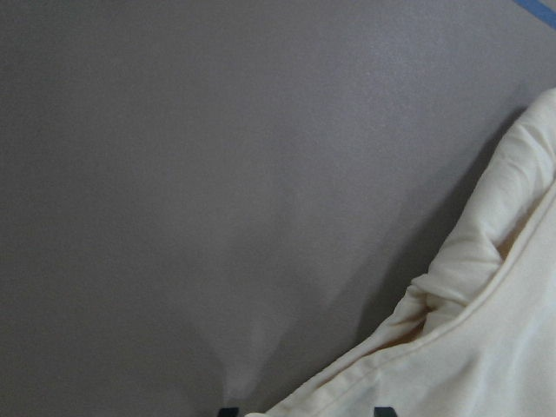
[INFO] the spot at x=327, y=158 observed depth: 7.0in.
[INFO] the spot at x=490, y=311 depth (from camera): 6.1in.
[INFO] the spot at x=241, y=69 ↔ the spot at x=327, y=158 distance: 2.1in.
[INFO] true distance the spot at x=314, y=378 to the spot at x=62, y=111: 5.5in.
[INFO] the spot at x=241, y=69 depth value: 6.7in.
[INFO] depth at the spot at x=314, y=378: 6.4in.
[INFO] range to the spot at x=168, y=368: 6.0in.
